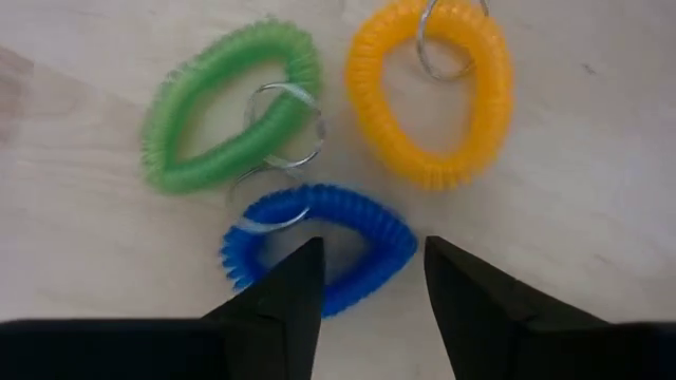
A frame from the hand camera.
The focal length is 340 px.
Is the orange spring keychain near (456, 24) positioned on the right or on the left of the blue coiled plastic spring keychain near (332, 204), as seen in the image?
Right.
In the image, going from the blue coiled plastic spring keychain near (332, 204) to the orange spring keychain near (456, 24), is the direction up or down?
Up.
